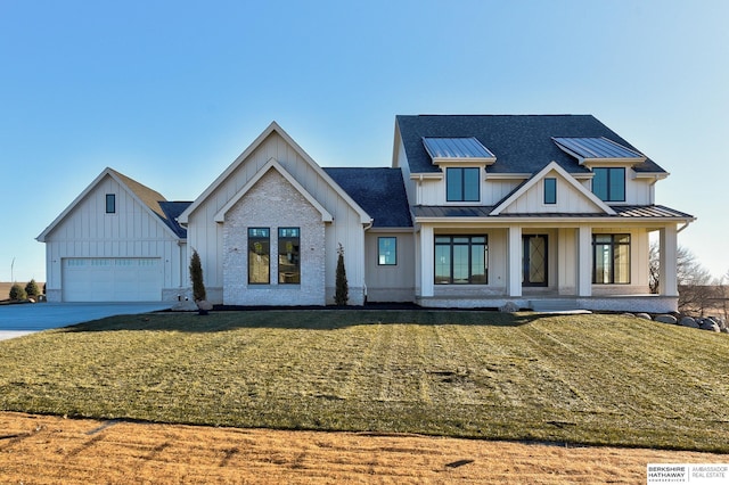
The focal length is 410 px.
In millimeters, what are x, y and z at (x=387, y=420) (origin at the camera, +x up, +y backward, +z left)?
(-2135, -4898, -280)

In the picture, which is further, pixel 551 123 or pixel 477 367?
pixel 551 123

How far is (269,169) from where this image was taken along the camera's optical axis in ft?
52.7

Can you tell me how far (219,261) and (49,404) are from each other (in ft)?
38.6

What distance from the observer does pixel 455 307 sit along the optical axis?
16078 millimetres

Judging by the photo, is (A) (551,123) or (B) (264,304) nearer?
(B) (264,304)

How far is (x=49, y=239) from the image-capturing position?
67.9ft

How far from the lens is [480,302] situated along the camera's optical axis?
16.1m

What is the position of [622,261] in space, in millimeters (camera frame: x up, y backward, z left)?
(-858, -18672, -11780)

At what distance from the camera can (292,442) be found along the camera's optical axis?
14.3 feet

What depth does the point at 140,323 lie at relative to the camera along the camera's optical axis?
12156mm

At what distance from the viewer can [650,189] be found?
18.5 meters

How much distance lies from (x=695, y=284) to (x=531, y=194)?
27.3m

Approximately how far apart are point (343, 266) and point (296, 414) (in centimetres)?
1133

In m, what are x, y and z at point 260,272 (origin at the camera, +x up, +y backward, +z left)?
(-1.21, -16.33, 4.16)

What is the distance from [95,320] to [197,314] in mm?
3004

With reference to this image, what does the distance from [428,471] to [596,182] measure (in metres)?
18.5

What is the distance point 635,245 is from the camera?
1869 centimetres

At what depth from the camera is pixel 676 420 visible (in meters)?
5.03

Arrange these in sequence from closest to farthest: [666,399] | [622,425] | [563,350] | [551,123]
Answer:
[622,425]
[666,399]
[563,350]
[551,123]

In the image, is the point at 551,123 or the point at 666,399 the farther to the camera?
the point at 551,123

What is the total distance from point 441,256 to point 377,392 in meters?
13.0

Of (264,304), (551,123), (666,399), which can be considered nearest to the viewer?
(666,399)
